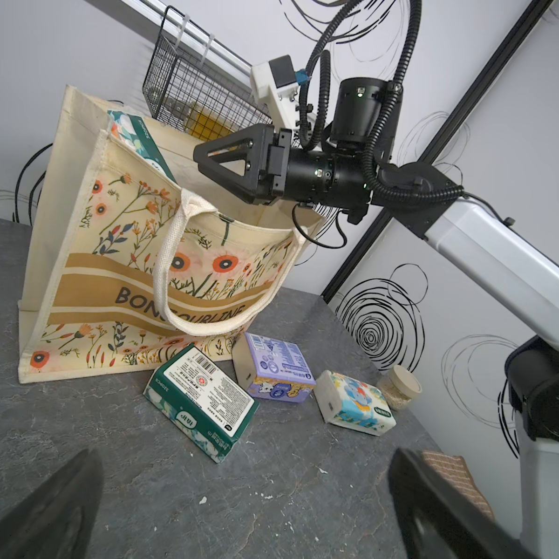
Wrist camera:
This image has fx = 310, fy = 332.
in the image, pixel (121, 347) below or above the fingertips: above
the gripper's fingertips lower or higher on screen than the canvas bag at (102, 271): lower
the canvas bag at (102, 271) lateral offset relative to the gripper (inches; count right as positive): -7
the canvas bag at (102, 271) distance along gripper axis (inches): 10
